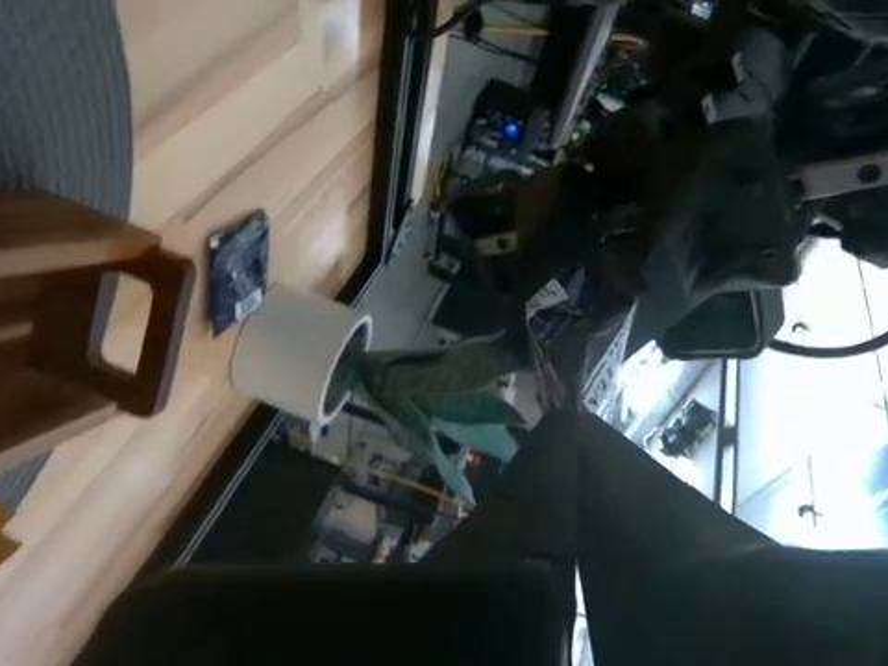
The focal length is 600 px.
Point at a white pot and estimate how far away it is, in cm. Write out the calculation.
Pixel: (302, 332)
Endpoints: (278, 407), (319, 296)
Size in the image = sqrt((319 - 278)**2 + (407 - 296)**2) = 118 px
Actual size ~ 9.1 cm
Distance from the camera = focal length * actual size / size in the image = 600 * 9.1 / 118 = 46.3 cm
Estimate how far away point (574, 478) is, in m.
0.079
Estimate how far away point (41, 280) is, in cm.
22.9
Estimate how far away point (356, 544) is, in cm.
296.6
